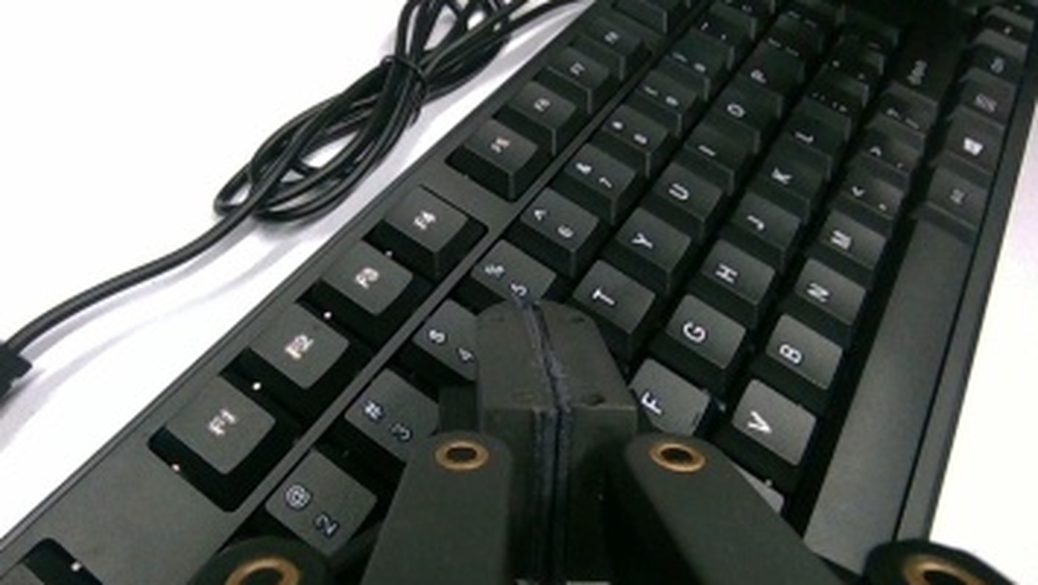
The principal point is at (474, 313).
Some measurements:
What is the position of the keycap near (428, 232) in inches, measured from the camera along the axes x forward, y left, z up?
(5.2, 0.4, 0.7)
